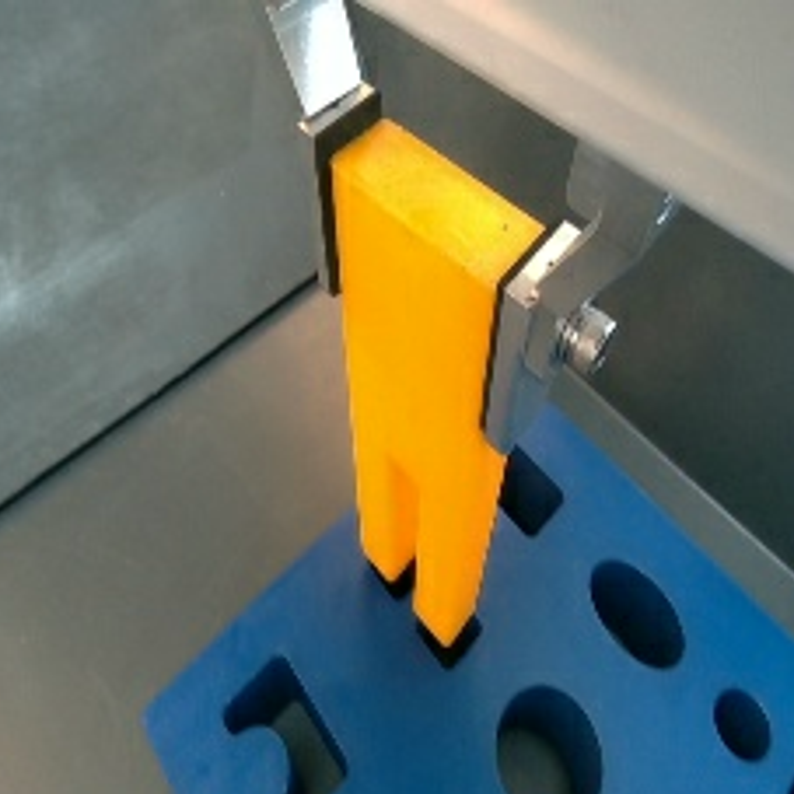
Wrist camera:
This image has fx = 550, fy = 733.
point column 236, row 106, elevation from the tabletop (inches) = 2.9
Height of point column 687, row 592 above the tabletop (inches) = 1.9
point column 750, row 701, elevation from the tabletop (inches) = 1.8
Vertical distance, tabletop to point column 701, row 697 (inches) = 1.9
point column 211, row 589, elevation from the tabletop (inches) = 0.0
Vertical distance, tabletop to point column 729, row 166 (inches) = 9.6
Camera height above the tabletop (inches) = 11.0
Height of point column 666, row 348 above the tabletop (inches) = 1.6
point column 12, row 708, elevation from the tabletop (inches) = 0.0
